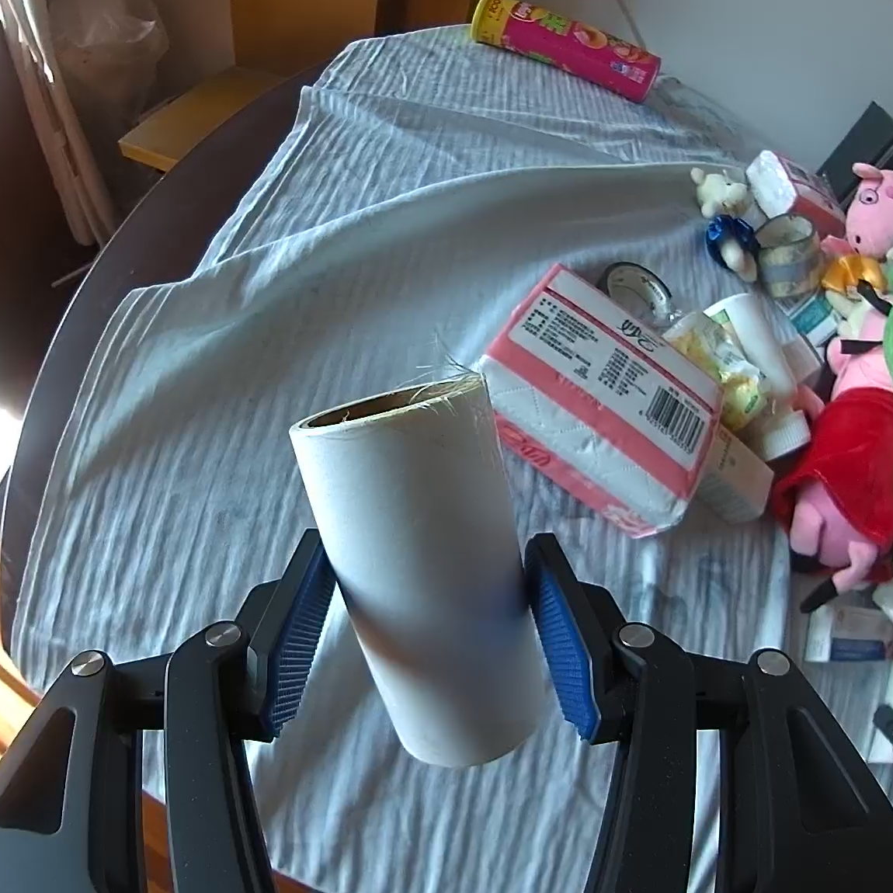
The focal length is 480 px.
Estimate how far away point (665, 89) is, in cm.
47.1
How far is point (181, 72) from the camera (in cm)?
76.9
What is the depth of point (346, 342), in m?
0.257
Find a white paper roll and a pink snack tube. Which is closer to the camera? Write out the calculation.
White paper roll: at (404, 477), depth ≈ 9.1 cm
Pink snack tube: at (503, 22), depth ≈ 38.3 cm
Comparison: 9.1 < 38.3
Closer to the camera: white paper roll
